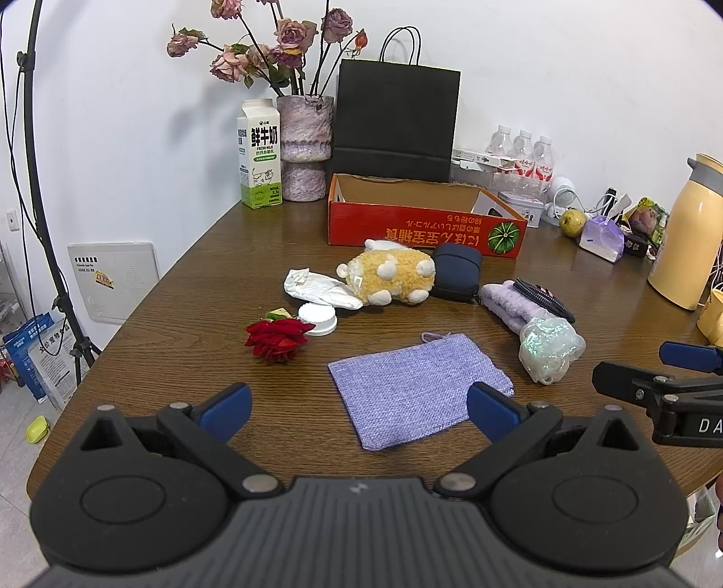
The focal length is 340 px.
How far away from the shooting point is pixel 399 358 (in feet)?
0.998

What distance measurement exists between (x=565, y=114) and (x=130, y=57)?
120.1 cm

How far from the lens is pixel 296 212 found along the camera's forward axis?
656 millimetres

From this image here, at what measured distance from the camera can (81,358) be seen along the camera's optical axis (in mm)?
683

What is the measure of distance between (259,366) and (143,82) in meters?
0.888

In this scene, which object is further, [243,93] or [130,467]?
[243,93]

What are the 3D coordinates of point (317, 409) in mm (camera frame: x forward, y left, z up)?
(254, 33, -84)

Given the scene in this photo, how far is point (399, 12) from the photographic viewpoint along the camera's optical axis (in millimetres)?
573

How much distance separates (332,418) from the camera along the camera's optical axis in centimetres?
24.7

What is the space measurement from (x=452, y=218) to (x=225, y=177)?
610 mm

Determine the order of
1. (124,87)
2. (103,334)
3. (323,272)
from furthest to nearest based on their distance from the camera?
(103,334) → (124,87) → (323,272)

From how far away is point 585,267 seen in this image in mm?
552

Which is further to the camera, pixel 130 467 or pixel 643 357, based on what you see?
pixel 643 357

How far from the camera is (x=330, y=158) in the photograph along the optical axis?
0.690m

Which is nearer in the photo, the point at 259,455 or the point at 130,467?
the point at 130,467

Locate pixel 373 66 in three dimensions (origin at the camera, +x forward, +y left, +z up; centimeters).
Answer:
(57.1, -2.8, 48.2)

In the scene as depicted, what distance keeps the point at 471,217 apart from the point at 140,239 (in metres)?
0.940

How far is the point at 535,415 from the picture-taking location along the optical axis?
8.5 cm

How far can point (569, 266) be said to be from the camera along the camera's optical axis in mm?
545

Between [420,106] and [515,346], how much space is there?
0.530 m

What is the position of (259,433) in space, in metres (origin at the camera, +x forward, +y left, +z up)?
(0.228, 0.074, -0.097)

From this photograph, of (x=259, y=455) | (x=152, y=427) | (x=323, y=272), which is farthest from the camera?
(x=323, y=272)

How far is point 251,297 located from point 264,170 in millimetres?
378
